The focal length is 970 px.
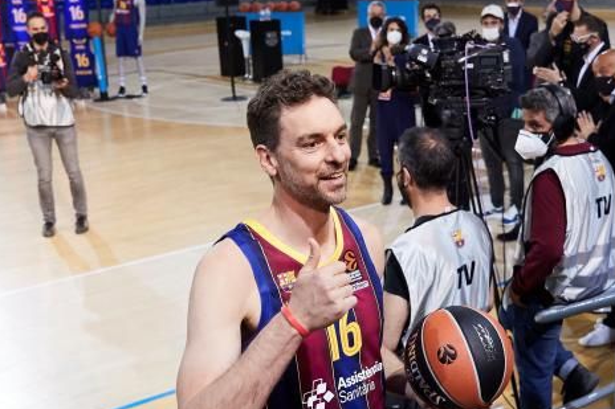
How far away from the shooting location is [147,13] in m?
29.4

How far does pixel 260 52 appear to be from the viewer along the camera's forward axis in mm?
16823

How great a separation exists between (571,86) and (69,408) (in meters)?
5.28

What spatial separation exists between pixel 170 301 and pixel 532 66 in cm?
437

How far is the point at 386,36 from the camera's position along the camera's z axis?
10.1m

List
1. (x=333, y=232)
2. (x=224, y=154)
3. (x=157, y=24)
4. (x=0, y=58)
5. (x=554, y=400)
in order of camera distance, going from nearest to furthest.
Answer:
(x=333, y=232) < (x=554, y=400) < (x=224, y=154) < (x=0, y=58) < (x=157, y=24)

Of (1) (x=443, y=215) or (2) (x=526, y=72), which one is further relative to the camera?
(2) (x=526, y=72)

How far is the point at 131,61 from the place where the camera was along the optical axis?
2186cm

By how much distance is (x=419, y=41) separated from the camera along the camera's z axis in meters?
6.72

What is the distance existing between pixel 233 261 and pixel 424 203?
1497 mm

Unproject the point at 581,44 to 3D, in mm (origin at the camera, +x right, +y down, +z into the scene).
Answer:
(2284, -1330, 8245)

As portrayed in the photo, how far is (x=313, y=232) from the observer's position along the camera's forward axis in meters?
2.72

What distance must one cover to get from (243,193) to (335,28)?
1731cm

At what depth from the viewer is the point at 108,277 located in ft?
26.7

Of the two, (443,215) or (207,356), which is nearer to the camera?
(207,356)

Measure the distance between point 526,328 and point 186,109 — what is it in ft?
38.3

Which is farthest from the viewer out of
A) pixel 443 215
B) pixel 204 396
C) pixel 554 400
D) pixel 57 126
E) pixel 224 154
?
pixel 224 154

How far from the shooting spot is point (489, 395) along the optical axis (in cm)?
291

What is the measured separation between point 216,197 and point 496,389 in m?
7.70

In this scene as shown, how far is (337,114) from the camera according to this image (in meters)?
2.60

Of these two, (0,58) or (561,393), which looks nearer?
(561,393)

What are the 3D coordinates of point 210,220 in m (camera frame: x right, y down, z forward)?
(-0.96, 0.16, 9.64)

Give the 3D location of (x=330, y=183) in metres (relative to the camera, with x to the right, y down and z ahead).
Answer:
(0.06, -0.05, 2.60)
